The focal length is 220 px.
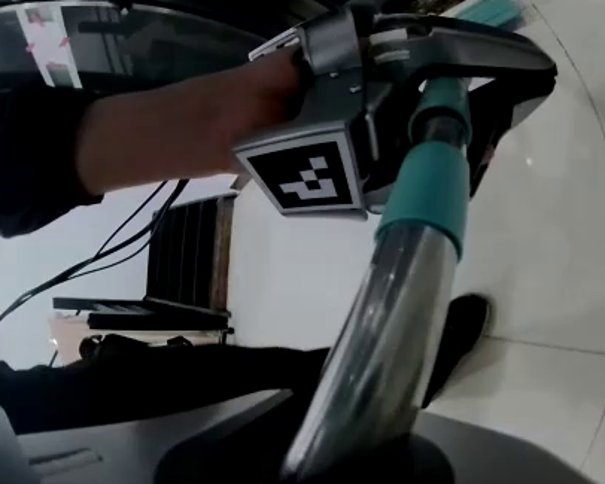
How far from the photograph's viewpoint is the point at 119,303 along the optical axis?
233.3 cm

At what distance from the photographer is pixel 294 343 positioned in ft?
3.539

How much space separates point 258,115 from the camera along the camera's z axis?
111 mm

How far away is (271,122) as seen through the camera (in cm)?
11.3

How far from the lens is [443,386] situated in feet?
1.327
